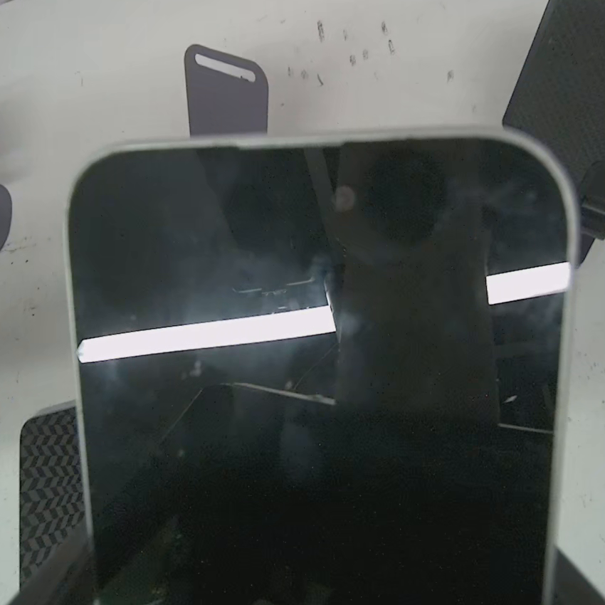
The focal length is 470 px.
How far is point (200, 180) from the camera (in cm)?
6.5
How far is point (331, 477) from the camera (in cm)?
6.7
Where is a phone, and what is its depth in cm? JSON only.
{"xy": [317, 428], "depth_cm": 6.7}
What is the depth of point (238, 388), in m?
0.07
